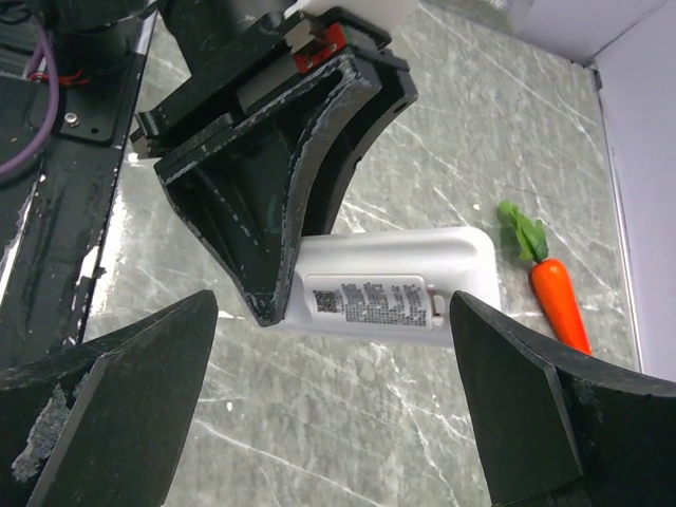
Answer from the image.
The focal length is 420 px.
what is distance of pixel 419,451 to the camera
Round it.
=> 45 centimetres
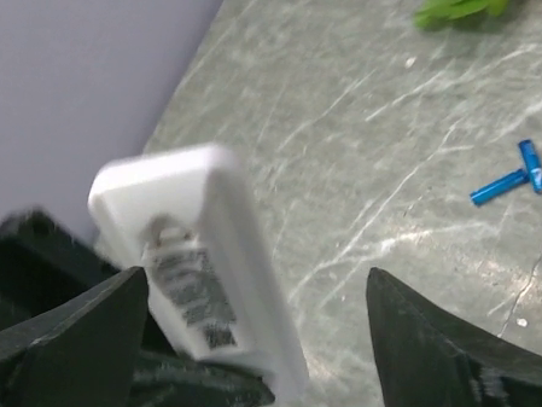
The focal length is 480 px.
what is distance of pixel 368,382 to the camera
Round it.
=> 38 centimetres
